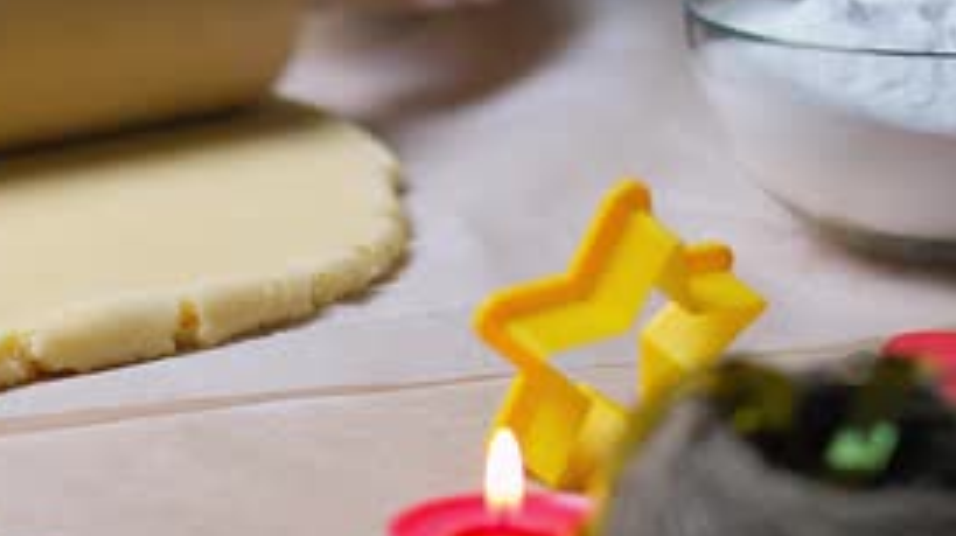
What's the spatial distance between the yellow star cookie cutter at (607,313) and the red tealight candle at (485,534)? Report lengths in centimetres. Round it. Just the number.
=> 8
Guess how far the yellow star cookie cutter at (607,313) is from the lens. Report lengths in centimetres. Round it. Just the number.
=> 74
